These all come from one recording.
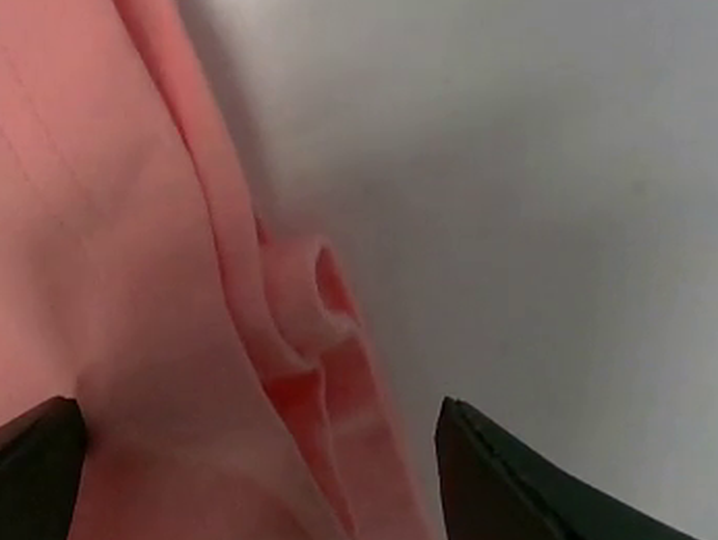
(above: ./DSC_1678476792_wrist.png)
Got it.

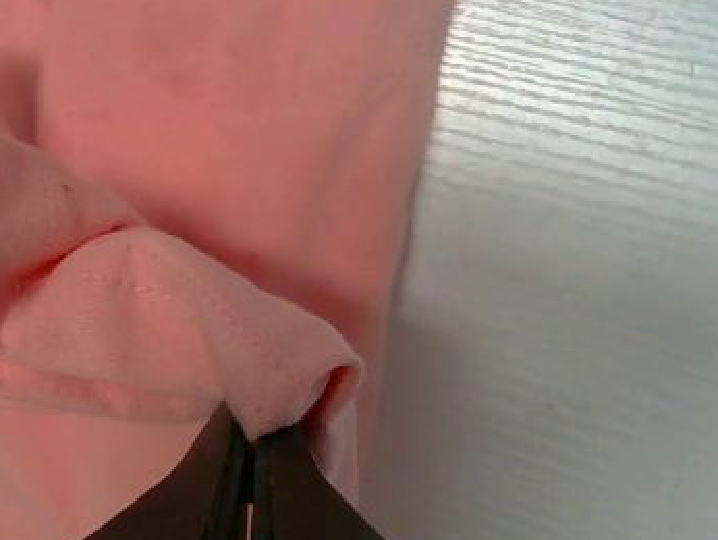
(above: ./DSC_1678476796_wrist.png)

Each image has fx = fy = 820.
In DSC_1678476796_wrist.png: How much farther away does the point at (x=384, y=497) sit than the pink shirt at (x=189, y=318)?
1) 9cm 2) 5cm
1
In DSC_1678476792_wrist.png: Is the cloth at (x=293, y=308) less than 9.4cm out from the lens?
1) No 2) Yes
1
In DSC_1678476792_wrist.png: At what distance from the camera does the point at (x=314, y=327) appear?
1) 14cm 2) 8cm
1
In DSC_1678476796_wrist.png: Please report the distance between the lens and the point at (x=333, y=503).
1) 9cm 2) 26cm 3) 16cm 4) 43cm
1
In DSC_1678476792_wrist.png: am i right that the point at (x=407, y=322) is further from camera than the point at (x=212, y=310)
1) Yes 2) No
1
